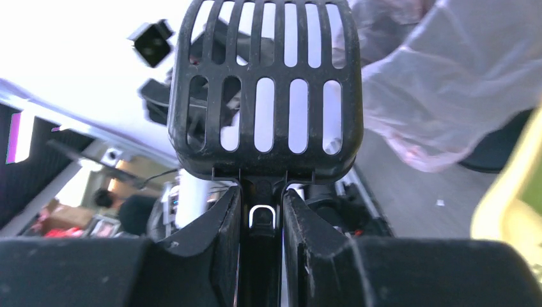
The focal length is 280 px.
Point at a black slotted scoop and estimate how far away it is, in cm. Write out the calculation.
Location: (264, 172)
Edge pixels: (177, 153), (355, 153)
Size in the image = 355 - 177 = 178 px
Real size ≈ 8.4 cm
Depth = focal length × real size / size in the image = 280 × 8.4 / 178 = 13.2 cm
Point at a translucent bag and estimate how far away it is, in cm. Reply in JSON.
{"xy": [452, 57], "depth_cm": 24.9}
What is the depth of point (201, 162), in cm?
13.2
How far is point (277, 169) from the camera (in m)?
0.13
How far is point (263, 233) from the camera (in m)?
0.13
